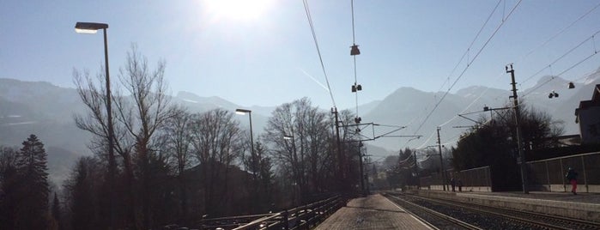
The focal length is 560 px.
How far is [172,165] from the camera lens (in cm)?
6153

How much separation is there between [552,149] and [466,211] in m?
27.6

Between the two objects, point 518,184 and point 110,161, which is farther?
point 518,184

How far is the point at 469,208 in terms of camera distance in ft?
107

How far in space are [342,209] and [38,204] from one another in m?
33.6

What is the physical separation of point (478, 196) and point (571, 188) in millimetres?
6733

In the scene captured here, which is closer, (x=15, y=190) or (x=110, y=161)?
(x=110, y=161)

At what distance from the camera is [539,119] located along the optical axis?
7675 cm

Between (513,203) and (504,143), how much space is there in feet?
104

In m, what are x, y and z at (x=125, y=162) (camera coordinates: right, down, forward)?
(-7.34, 2.01, 23.42)

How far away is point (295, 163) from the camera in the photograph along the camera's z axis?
72.4 m

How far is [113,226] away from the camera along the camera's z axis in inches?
2160

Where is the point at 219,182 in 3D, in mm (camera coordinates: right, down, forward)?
(-10847, 9059, 74750)

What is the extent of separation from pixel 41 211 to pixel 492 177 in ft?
150

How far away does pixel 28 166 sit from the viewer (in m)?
71.2

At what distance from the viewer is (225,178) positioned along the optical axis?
7494 cm

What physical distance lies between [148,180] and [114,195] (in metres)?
6.40

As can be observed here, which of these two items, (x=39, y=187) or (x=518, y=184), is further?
(x=39, y=187)

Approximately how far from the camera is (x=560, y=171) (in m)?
36.3

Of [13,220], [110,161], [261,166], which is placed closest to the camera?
[110,161]

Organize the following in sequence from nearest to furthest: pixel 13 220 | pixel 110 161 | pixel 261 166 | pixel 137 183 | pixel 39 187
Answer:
pixel 110 161 < pixel 137 183 < pixel 13 220 < pixel 39 187 < pixel 261 166

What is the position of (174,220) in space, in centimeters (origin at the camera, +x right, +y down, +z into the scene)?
(-1155, 977, 5125)

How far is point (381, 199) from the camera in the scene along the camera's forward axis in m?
60.1
